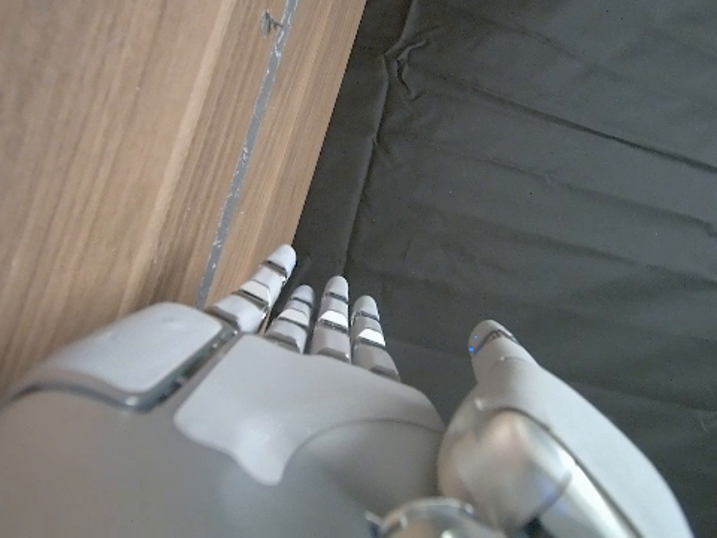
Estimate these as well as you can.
**Question:** Check whether the spot at (357, 141) lies at a greater depth than the spot at (84, 60).
1: No 2: Yes
**Answer:** 2

**Question:** How far away from the viewer does the spot at (541, 66) sit?
1: 81 cm 2: 54 cm
**Answer:** 2

**Question:** What depth does the camera see the spot at (154, 96) at?
1: 31 cm 2: 3 cm 3: 7 cm 4: 15 cm
**Answer:** 4

**Question:** Say how far the spot at (499, 60) is from the spot at (84, 60).
1: 37 cm 2: 145 cm 3: 58 cm 4: 92 cm
**Answer:** 3

**Question:** Quick one: depth of the spot at (499, 60)?
1: 54 cm 2: 103 cm
**Answer:** 1

**Question:** Estimate how far from the lens the spot at (439, 331) is.
1: 54 cm 2: 117 cm
**Answer:** 1

**Question:** How far from the camera would you say the spot at (441, 63) is?
1: 96 cm 2: 54 cm
**Answer:** 2

